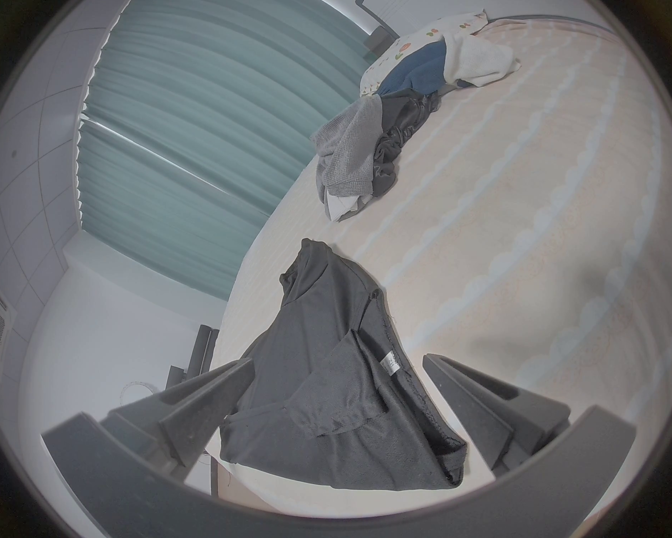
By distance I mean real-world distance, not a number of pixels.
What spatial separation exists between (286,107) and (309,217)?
1027mm

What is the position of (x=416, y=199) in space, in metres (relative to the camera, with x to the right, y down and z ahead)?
(0.108, -0.092, 0.226)

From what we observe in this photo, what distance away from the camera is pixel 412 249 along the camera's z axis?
0.203 m

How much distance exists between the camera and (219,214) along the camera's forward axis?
4.922ft

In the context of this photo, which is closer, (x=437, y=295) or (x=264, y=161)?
(x=437, y=295)

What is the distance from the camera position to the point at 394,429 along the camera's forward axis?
12.1 centimetres

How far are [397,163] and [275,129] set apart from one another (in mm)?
1213

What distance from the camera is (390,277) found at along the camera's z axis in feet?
0.695

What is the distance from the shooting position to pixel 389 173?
0.917ft

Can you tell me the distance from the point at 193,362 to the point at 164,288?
3.538 ft

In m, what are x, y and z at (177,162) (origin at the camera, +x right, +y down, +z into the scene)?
(-1.292, -0.864, 1.073)

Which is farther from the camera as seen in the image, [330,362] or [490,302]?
[330,362]

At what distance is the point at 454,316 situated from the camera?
0.450ft

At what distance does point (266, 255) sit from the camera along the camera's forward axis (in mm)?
824

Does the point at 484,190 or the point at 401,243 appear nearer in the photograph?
the point at 484,190

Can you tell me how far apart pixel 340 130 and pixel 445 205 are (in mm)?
243

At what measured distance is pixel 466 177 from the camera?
173mm

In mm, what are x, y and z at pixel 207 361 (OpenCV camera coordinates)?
(-1584, 1140, 1847)

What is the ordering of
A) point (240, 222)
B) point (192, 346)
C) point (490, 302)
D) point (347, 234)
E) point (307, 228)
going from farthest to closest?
point (192, 346) > point (240, 222) > point (307, 228) > point (347, 234) > point (490, 302)

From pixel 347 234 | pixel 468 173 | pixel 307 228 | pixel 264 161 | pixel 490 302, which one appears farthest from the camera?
pixel 264 161

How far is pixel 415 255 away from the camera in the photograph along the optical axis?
196 mm

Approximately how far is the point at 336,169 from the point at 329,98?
3.795 feet

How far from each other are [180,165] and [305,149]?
1066 mm
